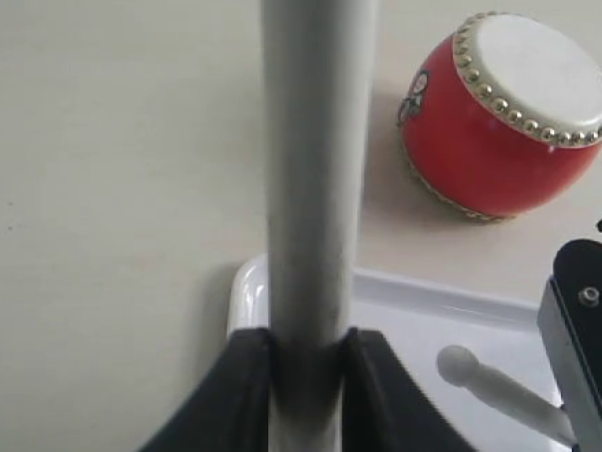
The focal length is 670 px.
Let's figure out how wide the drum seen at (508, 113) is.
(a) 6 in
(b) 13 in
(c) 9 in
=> (a) 6 in
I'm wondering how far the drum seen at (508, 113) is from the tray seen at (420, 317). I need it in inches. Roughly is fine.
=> 6 in
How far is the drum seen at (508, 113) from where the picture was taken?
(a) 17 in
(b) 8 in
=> (a) 17 in
